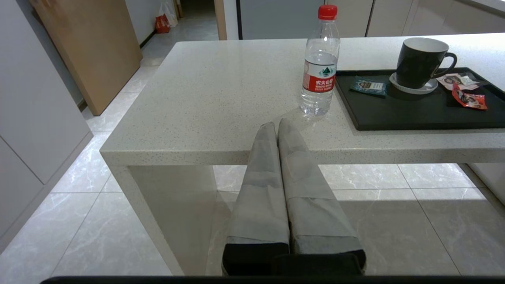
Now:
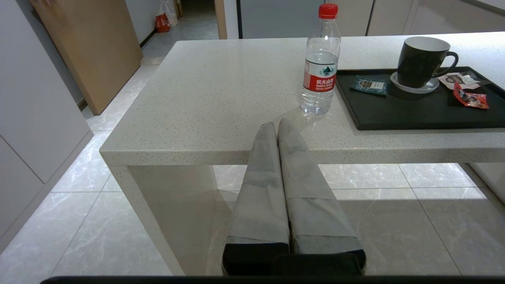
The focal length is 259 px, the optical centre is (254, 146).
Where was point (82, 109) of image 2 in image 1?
[82, 109]
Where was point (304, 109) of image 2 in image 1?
[304, 110]
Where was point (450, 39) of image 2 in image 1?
[449, 40]
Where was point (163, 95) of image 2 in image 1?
[163, 95]
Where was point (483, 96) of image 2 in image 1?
[482, 97]
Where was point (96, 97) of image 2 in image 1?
[95, 97]
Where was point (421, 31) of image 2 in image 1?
[420, 32]
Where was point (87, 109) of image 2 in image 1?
[87, 109]
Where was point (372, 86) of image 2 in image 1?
[371, 86]
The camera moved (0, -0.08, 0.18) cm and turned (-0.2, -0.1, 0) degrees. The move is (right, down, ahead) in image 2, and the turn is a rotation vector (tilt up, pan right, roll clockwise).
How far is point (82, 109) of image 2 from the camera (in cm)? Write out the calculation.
Match in image 1: (82, 109)
Lens distortion: small
Without the rotation = (82, 109) rotated by (0.2, 0.1, 0) degrees = (83, 108)
Parallax in x = 83 - 82 = 1 px, too small to triangulate
Depth ≈ 217.5 cm
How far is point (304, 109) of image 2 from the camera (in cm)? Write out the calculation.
Match in image 1: (304, 110)
Lens distortion: small
Without the rotation = (304, 110) rotated by (0.2, 0.1, 0) degrees = (304, 109)
Parallax in x = 304 - 304 = 0 px, too small to triangulate
Depth ≈ 56.6 cm
